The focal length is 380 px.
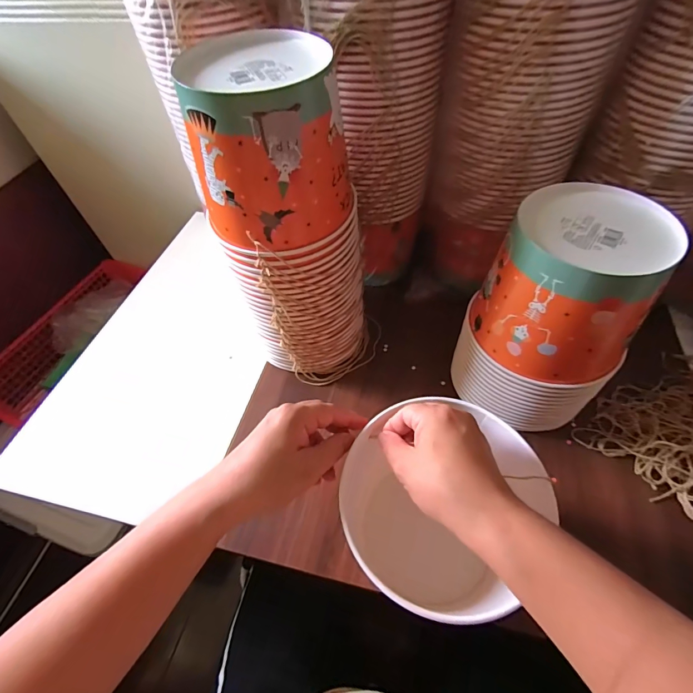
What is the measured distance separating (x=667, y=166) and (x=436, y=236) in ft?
0.841

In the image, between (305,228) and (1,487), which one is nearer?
(305,228)

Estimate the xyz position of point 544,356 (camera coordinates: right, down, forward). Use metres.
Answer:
(0.188, 0.009, 0.362)

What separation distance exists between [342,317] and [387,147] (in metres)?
0.207

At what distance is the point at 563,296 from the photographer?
1.036 ft

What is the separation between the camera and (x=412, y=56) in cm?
38.8

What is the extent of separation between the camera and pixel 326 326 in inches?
18.70

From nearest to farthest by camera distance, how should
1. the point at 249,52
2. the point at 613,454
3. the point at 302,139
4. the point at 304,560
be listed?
the point at 302,139, the point at 249,52, the point at 304,560, the point at 613,454

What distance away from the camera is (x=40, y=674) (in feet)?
0.761

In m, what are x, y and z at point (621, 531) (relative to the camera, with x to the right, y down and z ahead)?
(0.290, 0.196, 0.402)

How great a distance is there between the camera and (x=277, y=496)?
0.931 feet

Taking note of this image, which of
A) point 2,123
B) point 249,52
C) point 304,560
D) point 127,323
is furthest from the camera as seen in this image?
point 2,123

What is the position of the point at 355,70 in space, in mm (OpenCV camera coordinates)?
(9, -281, 389)

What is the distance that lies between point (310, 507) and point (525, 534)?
258 millimetres

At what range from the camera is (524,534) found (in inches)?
8.63

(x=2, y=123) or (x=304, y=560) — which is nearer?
(x=304, y=560)

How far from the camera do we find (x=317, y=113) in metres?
0.308

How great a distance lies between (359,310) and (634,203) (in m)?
0.307

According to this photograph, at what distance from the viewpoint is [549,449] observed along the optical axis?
0.452 meters

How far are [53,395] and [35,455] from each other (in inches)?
3.21

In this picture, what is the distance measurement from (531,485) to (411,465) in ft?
0.351

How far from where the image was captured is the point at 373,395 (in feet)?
1.664

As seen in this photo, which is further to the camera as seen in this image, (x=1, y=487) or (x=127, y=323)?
(x=127, y=323)
